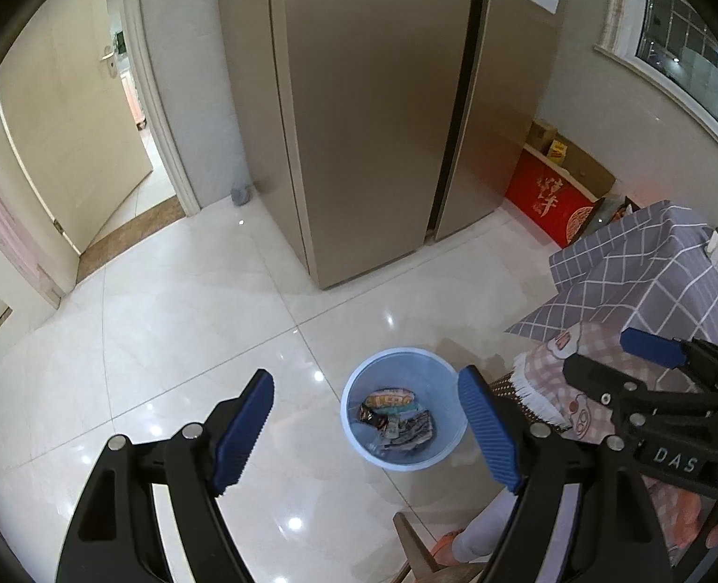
camera depth of pixel (371, 325) ... 88 centimetres.
line length pixel (563, 234) to pixel (371, 325) ... 97 centimetres.
pixel (594, 183) depth estimate ... 93 centimetres.
pixel (448, 480) vs pixel (461, 342) nearer ... Pixel (448, 480).
